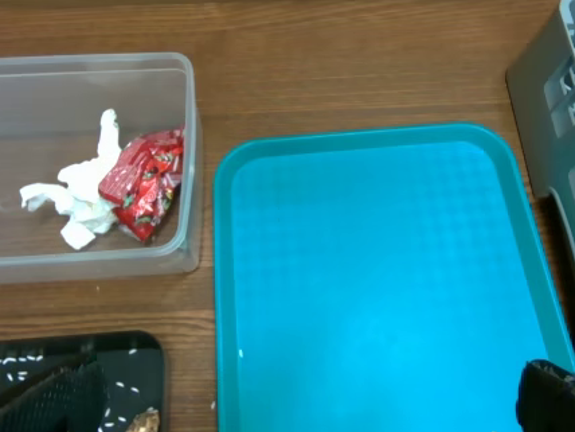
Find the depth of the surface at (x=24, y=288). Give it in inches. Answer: 16.4 inches.
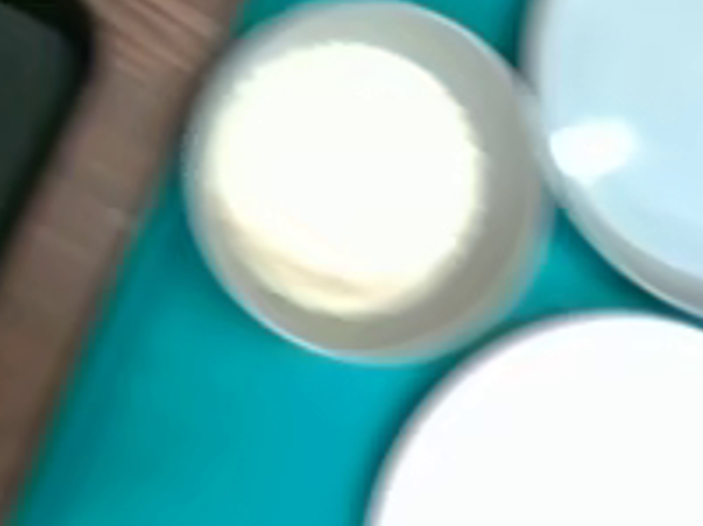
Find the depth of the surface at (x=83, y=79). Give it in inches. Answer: 15.8 inches.
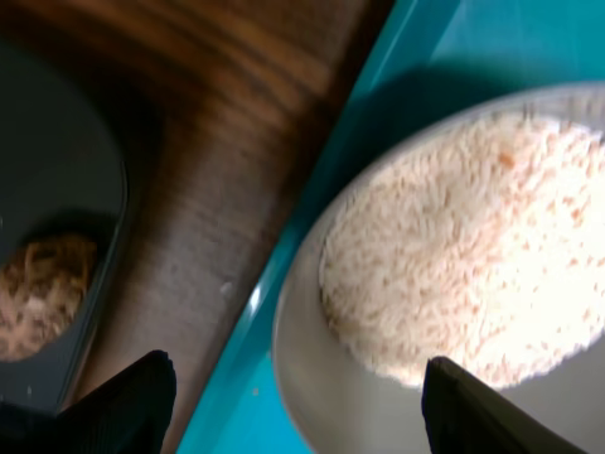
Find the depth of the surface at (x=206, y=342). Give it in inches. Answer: 6.2 inches.
